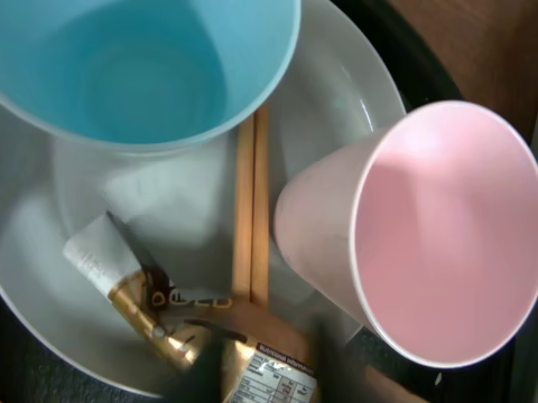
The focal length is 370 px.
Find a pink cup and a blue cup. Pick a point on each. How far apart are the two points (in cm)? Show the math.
Pink cup: at (411, 224), depth: about 15.8 cm
Blue cup: at (135, 76), depth: about 16.1 cm
Offset in the image plane: about 13.8 cm
Depth offset = 16.1 - 15.8 = 0.3 cm
Straight-line distance = sqrt(offset in the image plane^2 + depth offset^2) = sqrt(13.8^2 + 0.3^2) = 13.8 cm
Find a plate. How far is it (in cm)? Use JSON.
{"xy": [43, 183], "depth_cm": 14.6}
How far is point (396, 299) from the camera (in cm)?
14.2
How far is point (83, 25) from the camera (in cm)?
14.2
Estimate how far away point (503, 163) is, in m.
0.121
